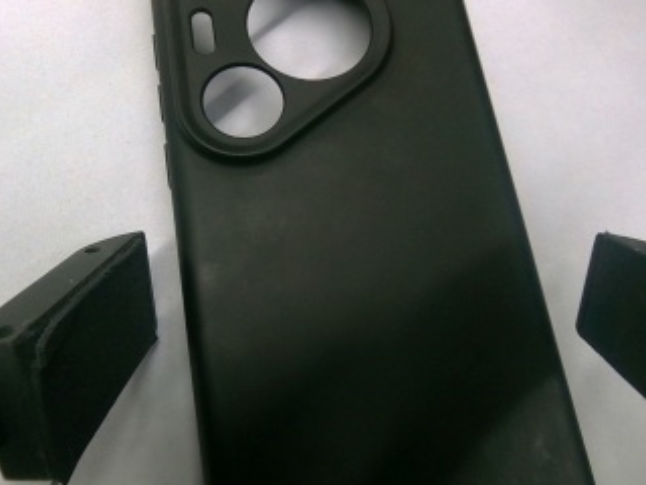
viewer distance to the spot at pixel <11, 79> = 10.5 cm
the matte black soft phone case at <346, 263> range from camera = 9.3 cm
true distance the matte black soft phone case at <346, 263> to the spot at pixel <170, 267> = 4.0 cm
the spot at pixel <21, 100> observed depth = 10.4 cm
the spot at pixel <309, 346> depth from viewpoint = 8.9 cm
distance from the spot at pixel <428, 215> to the spot at pixel <21, 100> = 10.0 cm
measured depth of the spot at pixel <406, 445> = 8.7 cm
estimated depth of the spot at pixel <428, 215> = 9.7 cm
